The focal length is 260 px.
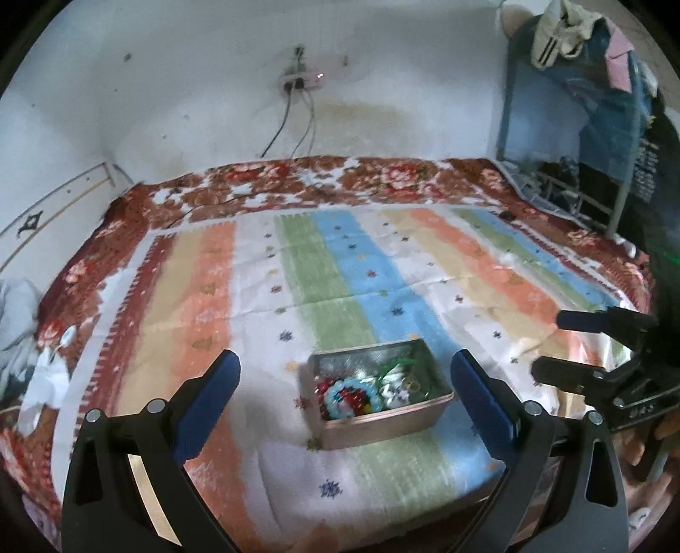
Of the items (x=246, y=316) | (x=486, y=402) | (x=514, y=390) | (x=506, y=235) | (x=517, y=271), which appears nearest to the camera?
(x=486, y=402)

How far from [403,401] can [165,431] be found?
0.299 m

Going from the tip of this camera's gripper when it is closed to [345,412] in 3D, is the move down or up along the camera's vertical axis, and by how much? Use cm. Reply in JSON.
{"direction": "down", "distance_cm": 12.3}

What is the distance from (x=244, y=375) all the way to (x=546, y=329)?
0.534 meters

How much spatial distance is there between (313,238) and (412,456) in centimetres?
53.5

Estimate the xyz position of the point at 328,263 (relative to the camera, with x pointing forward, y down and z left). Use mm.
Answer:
(555, -37, 34)

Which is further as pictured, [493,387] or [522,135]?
[522,135]

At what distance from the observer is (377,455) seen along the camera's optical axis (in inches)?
9.54

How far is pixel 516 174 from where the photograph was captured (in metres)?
1.167

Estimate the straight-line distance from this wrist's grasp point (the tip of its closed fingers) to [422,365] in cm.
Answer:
21.1

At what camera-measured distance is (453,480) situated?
211 millimetres

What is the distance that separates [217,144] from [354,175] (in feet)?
2.073

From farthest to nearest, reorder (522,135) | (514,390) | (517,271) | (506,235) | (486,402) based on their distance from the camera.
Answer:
(522,135) > (506,235) > (517,271) > (514,390) > (486,402)

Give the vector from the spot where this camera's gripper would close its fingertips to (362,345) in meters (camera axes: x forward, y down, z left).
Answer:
(0.254, 0.061, -0.027)

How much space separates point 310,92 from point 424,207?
71.0 cm

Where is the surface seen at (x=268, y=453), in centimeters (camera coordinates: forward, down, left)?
(22.9, 18.6, 8.2)

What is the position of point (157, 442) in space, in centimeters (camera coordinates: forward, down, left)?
(4.8, 4.5, 5.2)

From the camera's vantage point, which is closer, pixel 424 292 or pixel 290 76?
pixel 424 292

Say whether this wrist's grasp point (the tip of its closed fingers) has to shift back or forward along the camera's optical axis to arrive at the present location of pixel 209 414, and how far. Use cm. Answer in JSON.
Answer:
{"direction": "back", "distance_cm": 5.2}

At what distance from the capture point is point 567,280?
0.561m

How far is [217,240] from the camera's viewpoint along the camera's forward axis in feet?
2.017

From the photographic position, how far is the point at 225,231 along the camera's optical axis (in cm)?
65.7

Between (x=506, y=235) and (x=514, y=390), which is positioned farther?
(x=506, y=235)

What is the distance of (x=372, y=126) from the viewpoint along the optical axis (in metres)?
1.080

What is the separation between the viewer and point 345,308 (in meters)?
0.448

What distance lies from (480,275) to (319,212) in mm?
500

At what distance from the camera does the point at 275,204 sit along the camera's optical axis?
0.824 metres
